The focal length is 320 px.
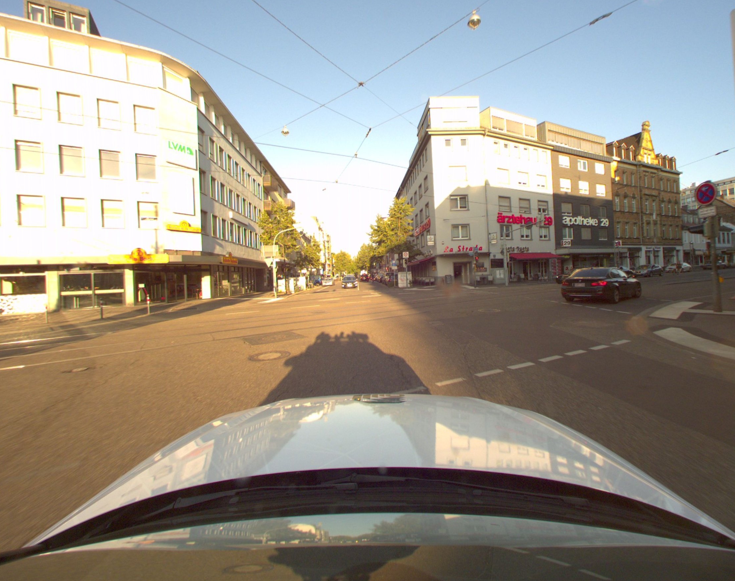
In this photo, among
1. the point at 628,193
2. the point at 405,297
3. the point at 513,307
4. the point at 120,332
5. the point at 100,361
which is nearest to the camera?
the point at 100,361

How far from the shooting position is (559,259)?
127ft

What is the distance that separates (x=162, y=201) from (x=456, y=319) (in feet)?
67.7

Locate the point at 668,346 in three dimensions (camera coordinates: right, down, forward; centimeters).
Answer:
(555, 100, 585)

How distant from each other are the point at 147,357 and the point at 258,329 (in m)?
3.18

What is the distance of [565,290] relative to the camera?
12528mm

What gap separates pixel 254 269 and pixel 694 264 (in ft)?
203

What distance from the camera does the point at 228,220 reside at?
94.1ft

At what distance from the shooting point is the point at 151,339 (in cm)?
862

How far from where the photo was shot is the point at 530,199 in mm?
36400

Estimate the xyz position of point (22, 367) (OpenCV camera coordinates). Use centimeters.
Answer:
(-628, 137, 608)

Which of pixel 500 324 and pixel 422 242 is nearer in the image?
pixel 500 324

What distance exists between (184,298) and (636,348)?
2515 centimetres

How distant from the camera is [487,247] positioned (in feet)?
110

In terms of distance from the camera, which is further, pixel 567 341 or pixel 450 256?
pixel 450 256

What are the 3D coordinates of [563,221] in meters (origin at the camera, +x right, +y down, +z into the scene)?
(24.37, -8.53, 38.79)

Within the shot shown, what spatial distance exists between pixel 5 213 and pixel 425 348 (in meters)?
24.6

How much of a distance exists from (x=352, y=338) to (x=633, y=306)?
402 inches

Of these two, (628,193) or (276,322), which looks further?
(628,193)

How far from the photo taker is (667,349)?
224 inches

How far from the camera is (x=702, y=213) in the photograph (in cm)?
903

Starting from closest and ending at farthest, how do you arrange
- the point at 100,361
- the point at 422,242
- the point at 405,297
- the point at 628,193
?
the point at 100,361
the point at 405,297
the point at 422,242
the point at 628,193

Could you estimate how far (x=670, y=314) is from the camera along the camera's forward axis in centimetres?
888
